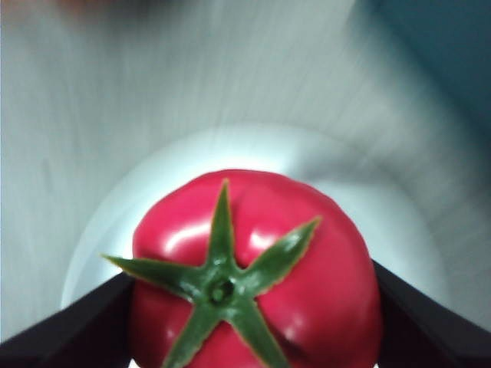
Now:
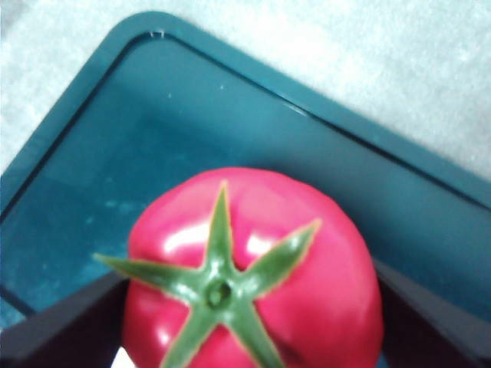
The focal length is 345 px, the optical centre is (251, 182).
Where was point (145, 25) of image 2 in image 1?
out of view
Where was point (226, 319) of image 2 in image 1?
moved
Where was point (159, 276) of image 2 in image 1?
moved
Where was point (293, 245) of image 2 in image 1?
moved
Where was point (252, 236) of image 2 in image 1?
moved
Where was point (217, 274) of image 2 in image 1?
moved
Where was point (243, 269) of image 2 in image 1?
moved
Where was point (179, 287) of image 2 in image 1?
moved
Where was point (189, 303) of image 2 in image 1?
moved
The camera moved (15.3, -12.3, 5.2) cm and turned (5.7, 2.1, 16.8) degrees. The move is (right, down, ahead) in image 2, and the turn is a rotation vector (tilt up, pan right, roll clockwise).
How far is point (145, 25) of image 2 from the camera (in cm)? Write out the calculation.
Match in image 1: out of view, so can't triangulate
Estimated depth: about 17.1 cm
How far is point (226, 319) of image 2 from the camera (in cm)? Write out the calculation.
Match in image 1: it moved, so can't triangulate
Estimated depth: about 7.4 cm
